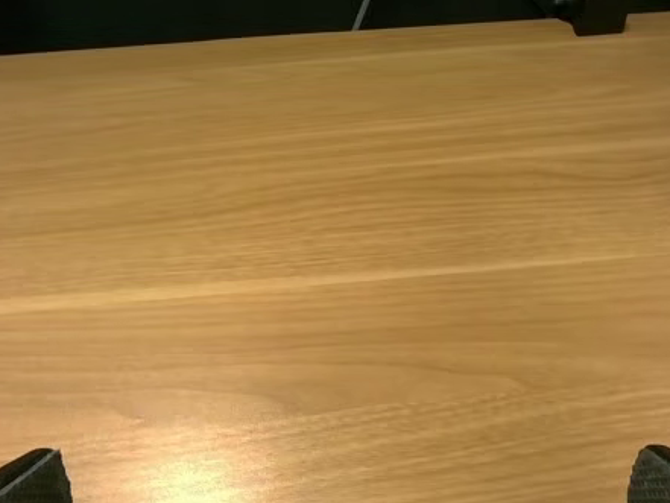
Q1. Distance of the spot at 137,228 from camera < 20 centimetres? Yes or no?
A1. No

Q2. Quick one: depth of the spot at 493,366? Measure in centimeters.
A2. 26.3

Q3. Looking at this photo, what's the depth of the spot at 471,259? Measure in centimeters.
A3. 32.0

